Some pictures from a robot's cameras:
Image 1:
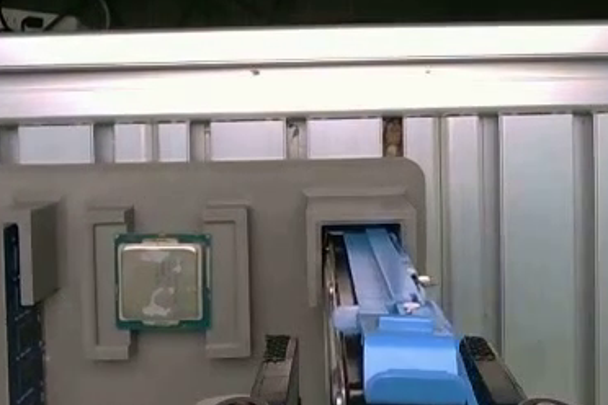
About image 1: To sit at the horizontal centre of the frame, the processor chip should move right.
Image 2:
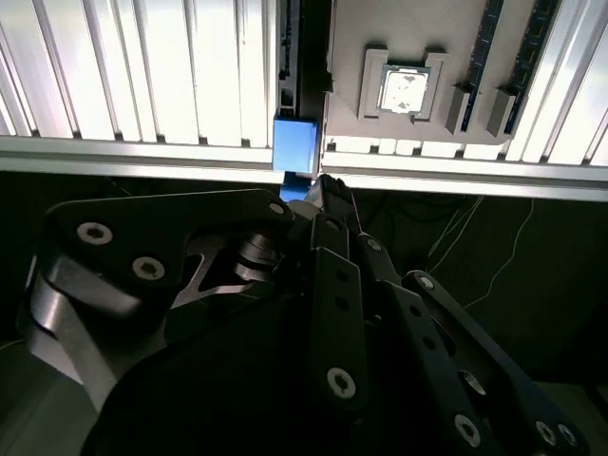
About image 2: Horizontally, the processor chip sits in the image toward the right.
